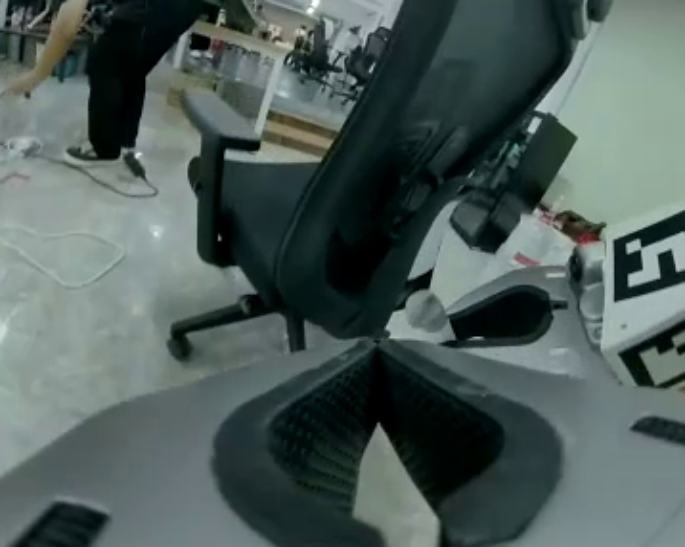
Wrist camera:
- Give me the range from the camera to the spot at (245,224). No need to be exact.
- 52 centimetres.
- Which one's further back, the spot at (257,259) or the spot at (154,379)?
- The spot at (154,379).
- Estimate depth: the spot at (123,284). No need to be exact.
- 84 centimetres.
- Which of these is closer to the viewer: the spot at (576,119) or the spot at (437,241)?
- The spot at (437,241).
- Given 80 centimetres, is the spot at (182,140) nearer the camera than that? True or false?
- False.
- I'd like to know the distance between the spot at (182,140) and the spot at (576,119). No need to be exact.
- 309 centimetres.
